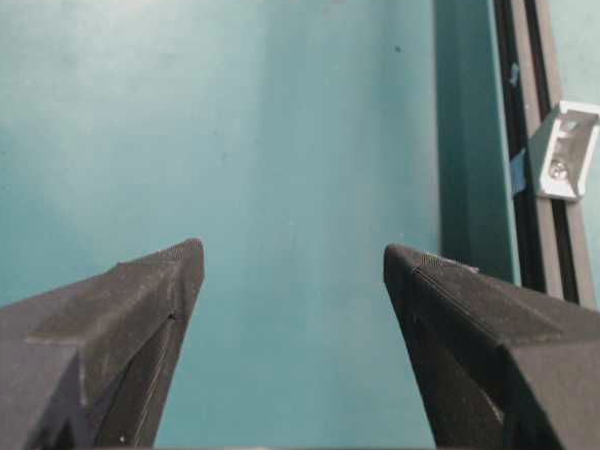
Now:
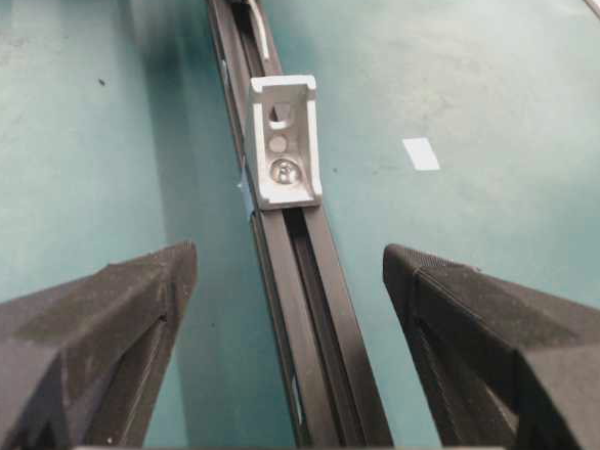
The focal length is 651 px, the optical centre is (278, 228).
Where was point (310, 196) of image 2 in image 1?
[574, 194]
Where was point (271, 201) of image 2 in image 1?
[546, 192]
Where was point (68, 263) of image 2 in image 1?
[369, 192]
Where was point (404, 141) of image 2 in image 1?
out of view
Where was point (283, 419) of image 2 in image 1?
hidden
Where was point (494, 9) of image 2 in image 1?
out of view
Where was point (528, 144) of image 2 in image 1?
out of view
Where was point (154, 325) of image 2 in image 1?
on the gripper
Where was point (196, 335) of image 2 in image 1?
hidden
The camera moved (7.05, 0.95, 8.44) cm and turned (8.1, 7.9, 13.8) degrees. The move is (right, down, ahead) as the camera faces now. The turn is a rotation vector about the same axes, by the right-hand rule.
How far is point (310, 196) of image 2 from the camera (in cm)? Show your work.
Match in image 1: (574, 194)
Lens distortion: small
With the camera's turn undone = (574, 194) rotated by (-8.1, -7.9, -13.8) degrees = (466, 229)
Disparity in x = 466 - 310 = 156 px
Pixels from centre = 466 - 278 = 188 px
Depth = (focal length · move right - pixels from centre · move ahead) / disparity = (651 · 7.05 - 188 · 8.44) / 156 = (4589.55 - 1586.72) / 156 = 3002.83 / 156 = 19.2 cm
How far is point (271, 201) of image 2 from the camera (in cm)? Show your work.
Match in image 1: (546, 192)
Lens distortion: small
With the camera's turn undone = (546, 192) rotated by (-8.1, -7.9, -13.8) degrees = (441, 233)
Disparity in x = 441 - 271 = 170 px
Pixels from centre = 441 - 278 = 163 px
Depth = (focal length · move right - pixels from centre · move ahead) / disparity = (651 · 7.05 - 163 · 8.44) / 170 = (4589.55 - 1375.72) / 170 = 3213.83 / 170 = 18.9 cm
